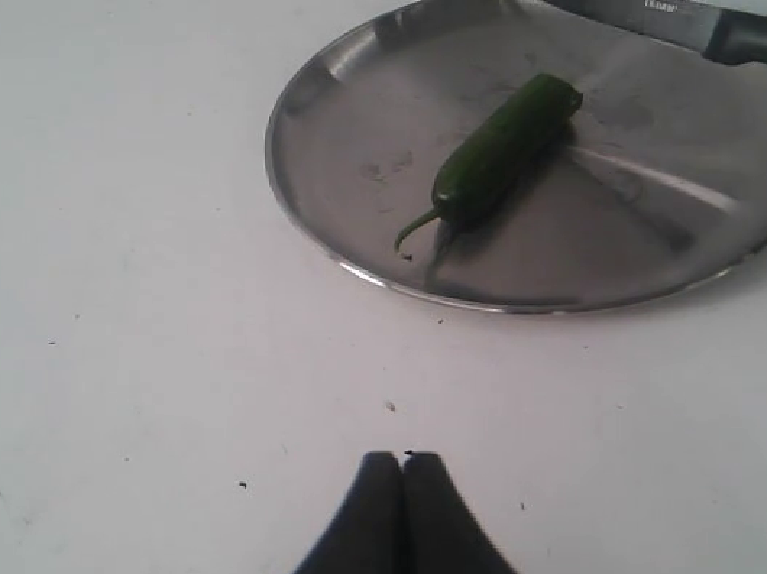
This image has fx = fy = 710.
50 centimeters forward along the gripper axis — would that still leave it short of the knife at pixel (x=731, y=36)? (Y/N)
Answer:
N.
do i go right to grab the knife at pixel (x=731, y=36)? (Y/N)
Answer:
Y.
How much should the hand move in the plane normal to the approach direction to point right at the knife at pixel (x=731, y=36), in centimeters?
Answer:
14.9 centimeters right and 7.5 centimeters up.
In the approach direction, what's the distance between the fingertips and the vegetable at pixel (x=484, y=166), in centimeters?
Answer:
22.3 centimeters.
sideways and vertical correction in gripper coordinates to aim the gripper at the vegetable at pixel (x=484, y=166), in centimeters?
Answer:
3.9 centimeters right and 2.2 centimeters up.
